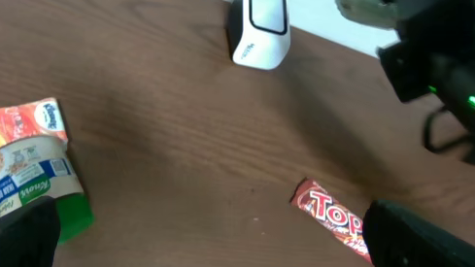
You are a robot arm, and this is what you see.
Starting at the red snack pack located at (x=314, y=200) in the picture, which direction, right or left, leads horizontally to the green lid?
1) right
2) left
2
As the wrist camera sees it, which direction, left or right, brings the gripper toward contact with the green lid?
1) right
2) left
2
A list sorted from nearest to farthest from the camera puts the green lid before the red snack pack. Is that order correct or wrong?
1) wrong
2) correct
2
Which direction, left or right, would a camera pan that heads away from the red snack pack?
1) left
2) right
1
